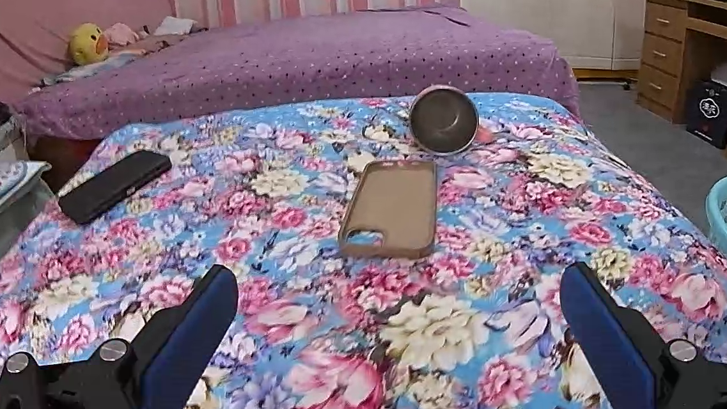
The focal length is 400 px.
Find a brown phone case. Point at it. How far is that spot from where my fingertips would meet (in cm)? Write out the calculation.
Where the fingertips would meet: pixel (395, 261), depth ≈ 13.1 cm
Brown phone case: pixel (394, 197), depth ≈ 36.9 cm
Ahead = object depth - fingertip depth = 36.9 - 13.1 = 23.8 cm
Right of the fingertips ≈ -0.1 cm
Down from the fingertips ≈ 0.1 cm
Straight-line distance = √(ahead² + right² + down²) = √(23.8² + (-0.1)² + 0.1²) = 23.8 cm
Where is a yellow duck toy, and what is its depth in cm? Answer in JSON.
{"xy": [89, 46], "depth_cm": 145.9}
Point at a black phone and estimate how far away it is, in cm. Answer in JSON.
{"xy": [117, 182], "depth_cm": 38.4}
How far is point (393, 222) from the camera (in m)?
0.33
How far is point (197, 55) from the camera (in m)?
1.43
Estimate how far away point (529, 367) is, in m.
0.20
